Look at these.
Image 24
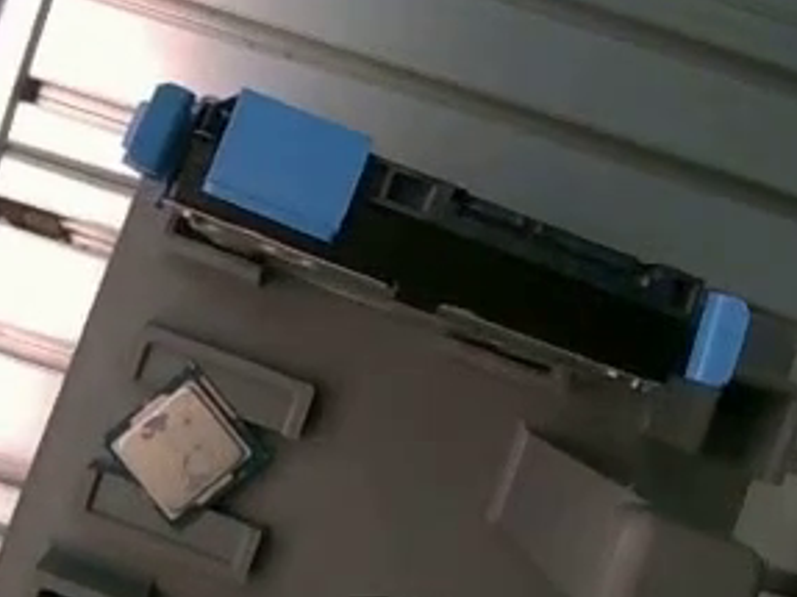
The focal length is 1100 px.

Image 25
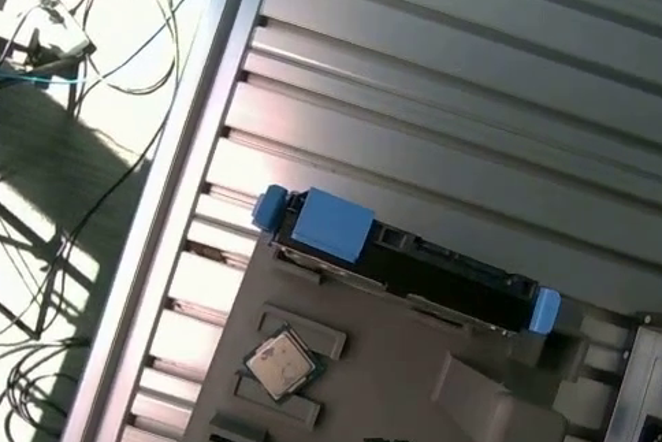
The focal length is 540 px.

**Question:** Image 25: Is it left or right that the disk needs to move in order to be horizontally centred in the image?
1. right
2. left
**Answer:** 2

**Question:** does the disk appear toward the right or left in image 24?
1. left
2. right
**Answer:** 2

